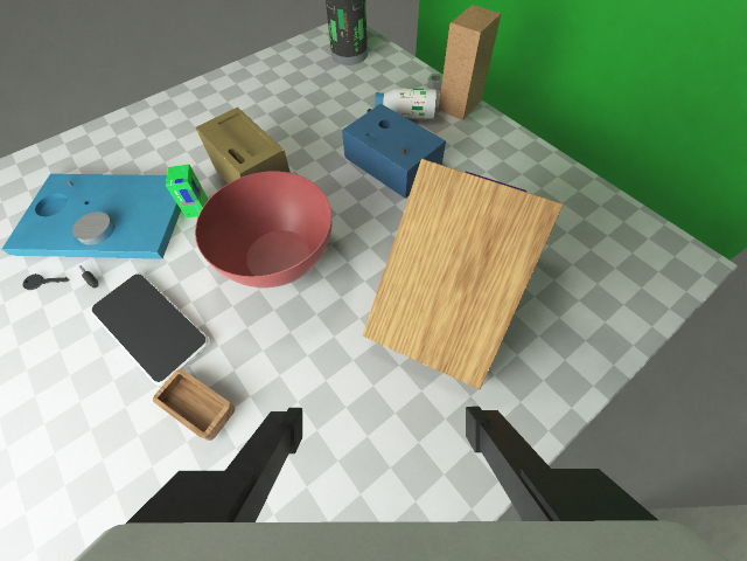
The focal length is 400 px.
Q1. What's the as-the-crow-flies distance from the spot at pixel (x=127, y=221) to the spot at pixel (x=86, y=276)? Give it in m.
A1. 0.087 m

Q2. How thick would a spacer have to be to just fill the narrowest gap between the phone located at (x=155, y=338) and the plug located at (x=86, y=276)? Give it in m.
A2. 0.023 m

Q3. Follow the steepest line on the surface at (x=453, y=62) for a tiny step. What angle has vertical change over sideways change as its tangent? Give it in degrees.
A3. 90°

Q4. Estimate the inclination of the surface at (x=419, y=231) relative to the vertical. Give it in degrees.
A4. 45°

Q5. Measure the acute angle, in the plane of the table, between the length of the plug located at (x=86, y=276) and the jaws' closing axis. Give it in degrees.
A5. 44°

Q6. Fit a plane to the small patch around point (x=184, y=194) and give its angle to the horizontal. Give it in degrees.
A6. 90°

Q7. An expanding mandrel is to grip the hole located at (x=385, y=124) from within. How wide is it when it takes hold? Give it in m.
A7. 0.019 m

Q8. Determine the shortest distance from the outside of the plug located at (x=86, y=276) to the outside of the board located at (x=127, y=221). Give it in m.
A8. 0.016 m

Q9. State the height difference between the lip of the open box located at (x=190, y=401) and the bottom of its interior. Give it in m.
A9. 0.012 m

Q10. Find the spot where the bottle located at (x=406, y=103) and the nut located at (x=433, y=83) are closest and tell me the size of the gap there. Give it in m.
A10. 0.049 m

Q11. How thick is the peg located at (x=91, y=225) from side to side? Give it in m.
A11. 0.045 m

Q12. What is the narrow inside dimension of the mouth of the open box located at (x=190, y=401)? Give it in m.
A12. 0.030 m

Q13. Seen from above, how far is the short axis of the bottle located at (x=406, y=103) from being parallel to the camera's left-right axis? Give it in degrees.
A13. 85°

